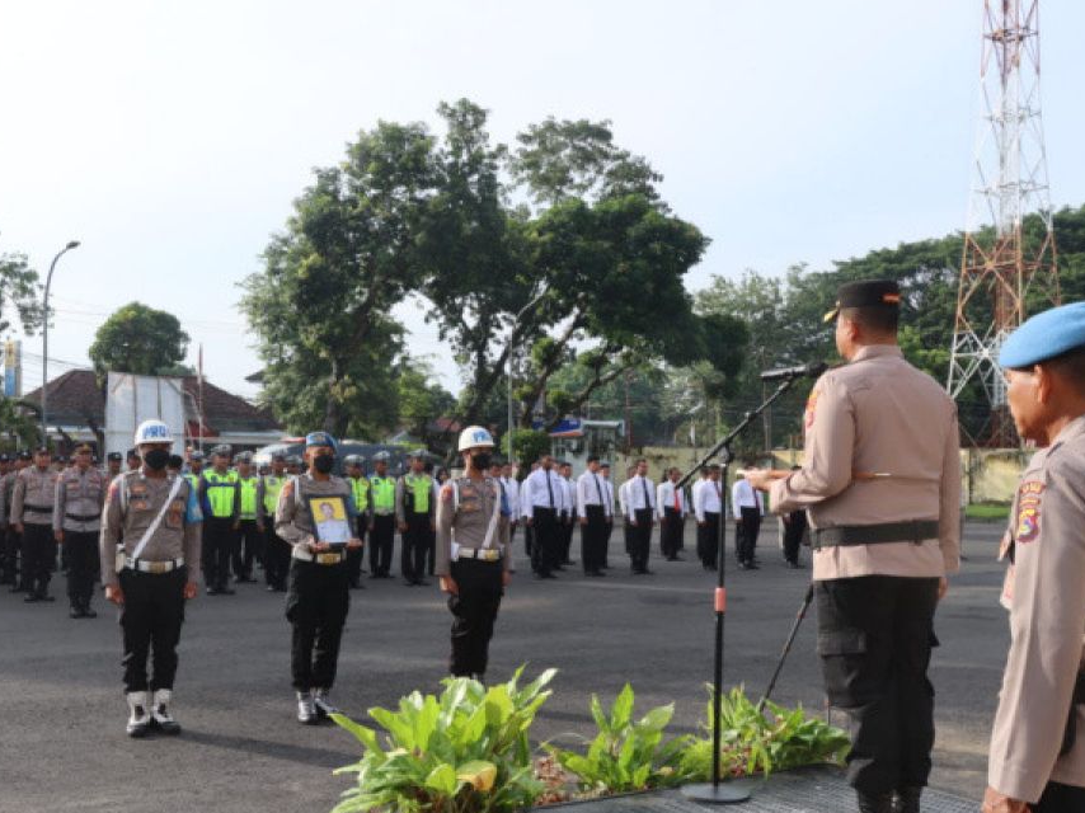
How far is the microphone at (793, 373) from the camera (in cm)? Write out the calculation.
Opposite edges: (758, 375), (826, 369)
Physical span across the view: about 25.7 cm
Span in the image = sqrt((826 - 758)^2 + (375 - 369)^2) = 68 px
Focal length: about 1100 px
Depth = focal length * physical span / span in the image = 1100 * 25.7 / 68 = 415.7 cm
